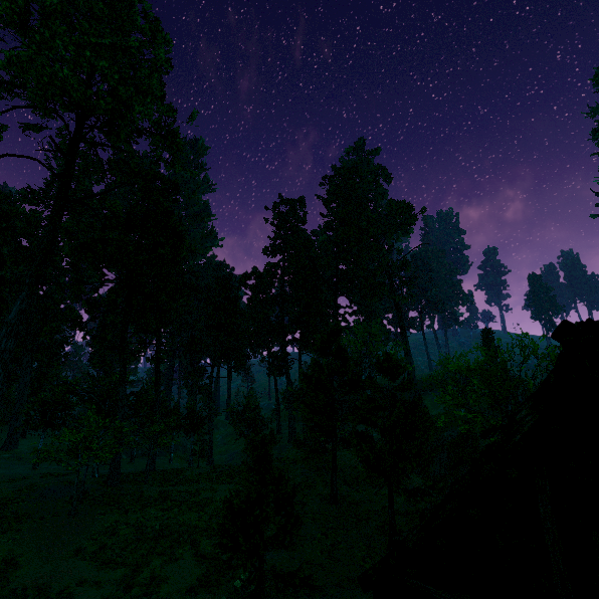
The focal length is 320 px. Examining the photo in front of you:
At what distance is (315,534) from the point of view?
16.2 m

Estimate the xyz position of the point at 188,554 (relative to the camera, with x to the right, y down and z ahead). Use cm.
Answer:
(-532, 1226, 1550)

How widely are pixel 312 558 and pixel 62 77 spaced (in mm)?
33476

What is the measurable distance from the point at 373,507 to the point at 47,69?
36.9 m

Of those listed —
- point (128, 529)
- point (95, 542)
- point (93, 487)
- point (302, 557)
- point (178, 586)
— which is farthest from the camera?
point (93, 487)

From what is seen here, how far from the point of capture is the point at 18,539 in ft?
51.6

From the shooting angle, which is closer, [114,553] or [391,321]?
[114,553]

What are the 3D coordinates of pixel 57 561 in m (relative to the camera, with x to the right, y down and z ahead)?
(-11.36, 12.33, 15.19)

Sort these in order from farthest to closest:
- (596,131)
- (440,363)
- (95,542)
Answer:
(596,131), (440,363), (95,542)

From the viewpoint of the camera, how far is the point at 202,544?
16522mm

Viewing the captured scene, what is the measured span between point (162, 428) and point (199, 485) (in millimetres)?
5542

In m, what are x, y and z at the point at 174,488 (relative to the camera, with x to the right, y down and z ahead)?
(-9.13, 13.87, 23.59)

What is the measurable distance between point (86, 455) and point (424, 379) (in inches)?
1486

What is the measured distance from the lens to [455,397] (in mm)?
18801

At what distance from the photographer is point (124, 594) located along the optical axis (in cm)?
1244

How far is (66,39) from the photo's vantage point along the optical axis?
2728 centimetres

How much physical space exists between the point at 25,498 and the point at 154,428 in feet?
26.7

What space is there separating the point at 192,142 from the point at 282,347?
6196 centimetres

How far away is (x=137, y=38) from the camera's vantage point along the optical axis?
3327 cm

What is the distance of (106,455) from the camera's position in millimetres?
18786

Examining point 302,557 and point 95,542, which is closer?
point 302,557

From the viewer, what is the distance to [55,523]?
1736 cm
